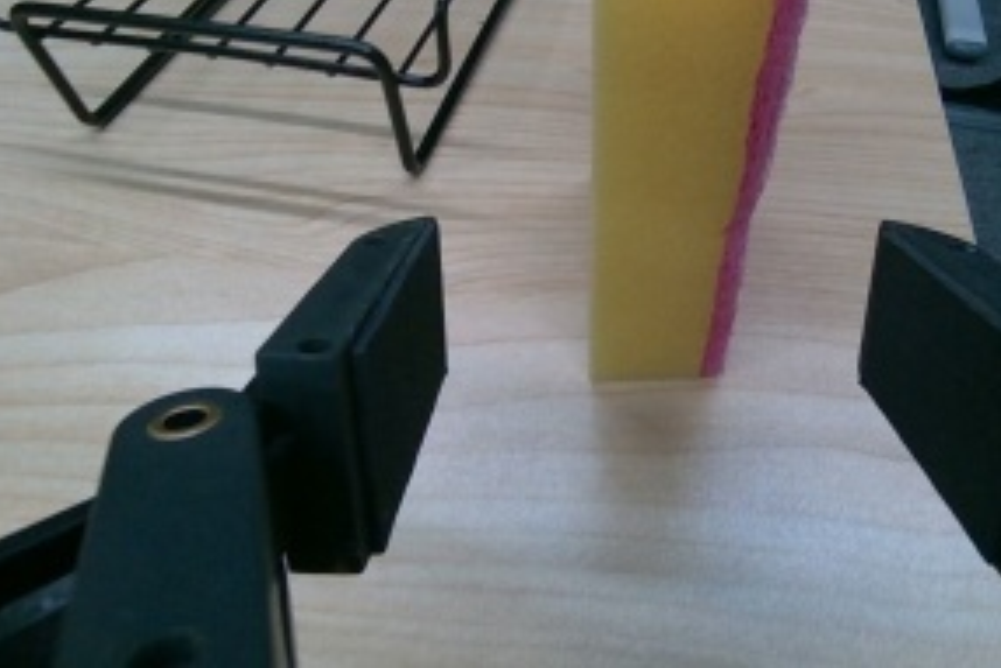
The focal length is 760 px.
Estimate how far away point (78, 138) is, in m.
0.234
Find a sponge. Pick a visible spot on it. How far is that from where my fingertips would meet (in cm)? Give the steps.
Where the fingertips would meet: at (653, 292), depth ~ 11.2 cm
Sponge: at (691, 92), depth ~ 11.2 cm
Ahead = object depth - fingertip depth = 11.2 - 11.2 = 0.0 cm
Right of the fingertips ~ 0.6 cm
Down from the fingertips ~ -2.9 cm
Distance = sqrt(ahead**2 + right**2 + down**2) = sqrt(0.0**2 + 0.6**2 + (-2.9)**2) = 3.0 cm
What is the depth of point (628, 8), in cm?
10.2
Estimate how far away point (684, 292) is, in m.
0.149
